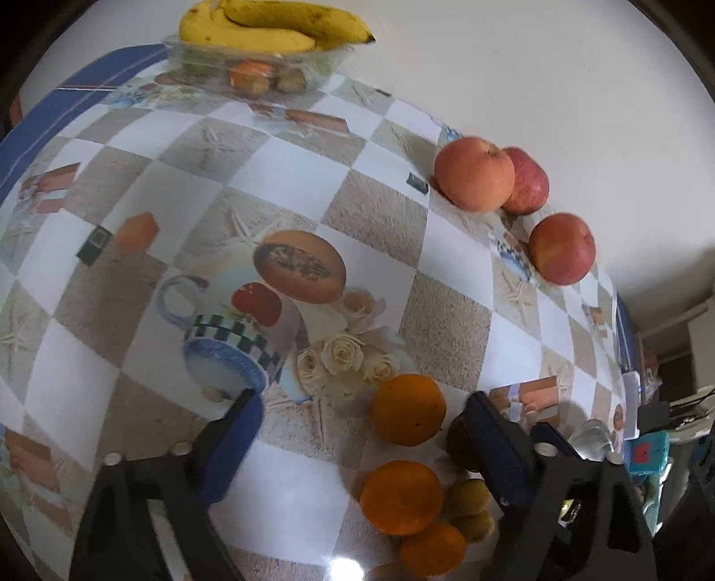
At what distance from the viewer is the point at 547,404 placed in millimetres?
187

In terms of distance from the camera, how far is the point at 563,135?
226mm

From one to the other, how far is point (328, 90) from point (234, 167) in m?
0.176

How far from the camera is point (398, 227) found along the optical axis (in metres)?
0.178

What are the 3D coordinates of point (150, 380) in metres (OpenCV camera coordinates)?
(-0.102, 0.032, 0.100)

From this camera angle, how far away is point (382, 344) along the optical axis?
151 mm

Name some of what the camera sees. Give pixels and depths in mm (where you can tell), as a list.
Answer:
- avocado (460,440): 130 mm
- clear bowl (259,63)

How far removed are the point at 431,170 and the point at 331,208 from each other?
12.9 cm

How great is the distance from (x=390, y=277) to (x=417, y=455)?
0.348ft

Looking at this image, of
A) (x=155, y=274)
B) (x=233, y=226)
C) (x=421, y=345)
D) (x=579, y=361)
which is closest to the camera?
(x=155, y=274)

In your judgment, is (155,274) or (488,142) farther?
(488,142)

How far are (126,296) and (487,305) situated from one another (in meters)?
0.230

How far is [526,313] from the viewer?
20.5 centimetres

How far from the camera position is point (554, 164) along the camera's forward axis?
267 millimetres

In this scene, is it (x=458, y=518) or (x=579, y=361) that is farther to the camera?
(x=579, y=361)

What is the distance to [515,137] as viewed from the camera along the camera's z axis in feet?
0.854

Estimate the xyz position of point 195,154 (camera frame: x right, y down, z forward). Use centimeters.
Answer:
(-11.5, -11.1, 14.0)

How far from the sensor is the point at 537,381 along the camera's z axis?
0.187 meters
